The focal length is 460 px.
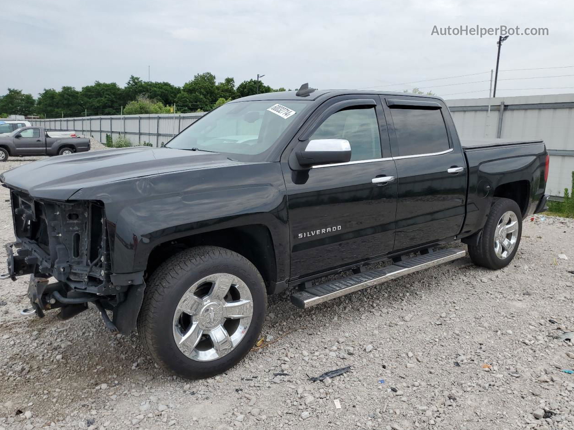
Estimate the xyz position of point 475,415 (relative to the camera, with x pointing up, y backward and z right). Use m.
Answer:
(-1.17, -2.72, 1.10)

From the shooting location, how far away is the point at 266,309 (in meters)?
3.19

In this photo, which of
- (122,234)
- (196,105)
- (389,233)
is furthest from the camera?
(196,105)

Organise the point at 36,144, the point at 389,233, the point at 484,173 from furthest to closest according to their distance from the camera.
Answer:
the point at 36,144
the point at 484,173
the point at 389,233

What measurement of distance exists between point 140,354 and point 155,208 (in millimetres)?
1334

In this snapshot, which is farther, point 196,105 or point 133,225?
point 196,105

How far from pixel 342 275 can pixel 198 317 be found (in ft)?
7.98

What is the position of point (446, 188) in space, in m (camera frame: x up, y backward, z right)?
(0.25, -4.36, 1.50)

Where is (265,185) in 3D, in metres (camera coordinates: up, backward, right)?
(0.20, -3.12, -0.15)

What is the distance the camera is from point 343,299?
4.45 metres

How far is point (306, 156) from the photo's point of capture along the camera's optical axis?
3.17 m

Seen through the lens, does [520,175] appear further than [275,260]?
Yes

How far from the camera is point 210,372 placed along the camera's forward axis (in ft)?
9.90

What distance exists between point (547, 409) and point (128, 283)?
257 centimetres

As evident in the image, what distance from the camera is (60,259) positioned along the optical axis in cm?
274

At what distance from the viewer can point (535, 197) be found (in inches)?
215

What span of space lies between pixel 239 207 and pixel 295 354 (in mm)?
1235

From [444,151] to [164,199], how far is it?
290 centimetres

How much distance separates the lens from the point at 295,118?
137 inches

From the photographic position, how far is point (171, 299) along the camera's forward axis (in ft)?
9.03

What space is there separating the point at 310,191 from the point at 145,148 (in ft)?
5.45

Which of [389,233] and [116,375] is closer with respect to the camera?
[116,375]

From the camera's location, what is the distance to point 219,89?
6656 cm
